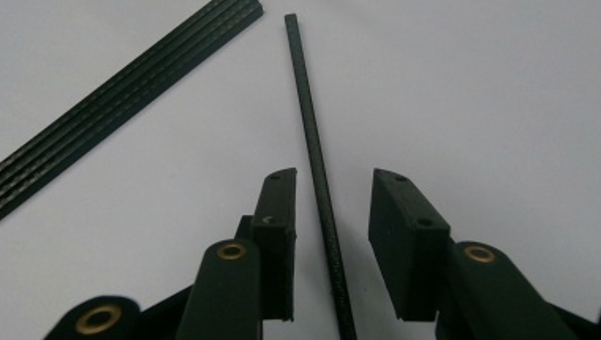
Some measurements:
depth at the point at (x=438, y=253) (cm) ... 7.0
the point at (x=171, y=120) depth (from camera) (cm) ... 15.3
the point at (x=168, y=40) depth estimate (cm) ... 17.0
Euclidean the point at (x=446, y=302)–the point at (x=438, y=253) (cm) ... 1.0
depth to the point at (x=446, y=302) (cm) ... 6.8
